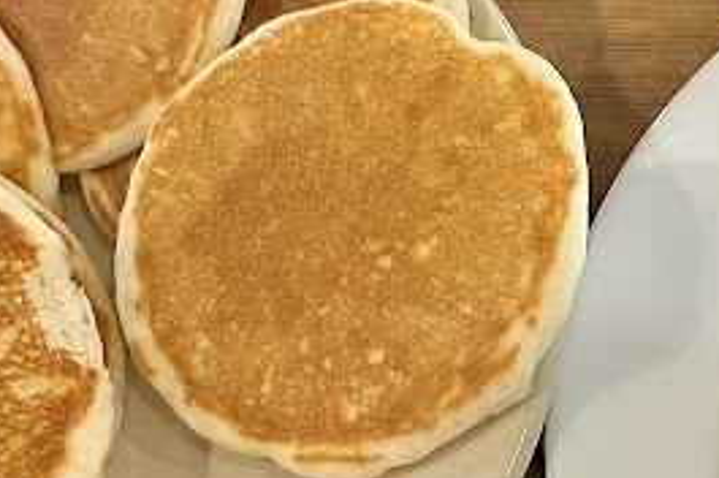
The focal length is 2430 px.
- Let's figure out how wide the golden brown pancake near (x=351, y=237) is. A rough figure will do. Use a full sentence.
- In reality, the golden brown pancake near (x=351, y=237) is 76 mm wide.
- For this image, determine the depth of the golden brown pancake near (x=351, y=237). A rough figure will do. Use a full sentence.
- Along the camera's viewing axis, the golden brown pancake near (x=351, y=237) is 411 mm out.
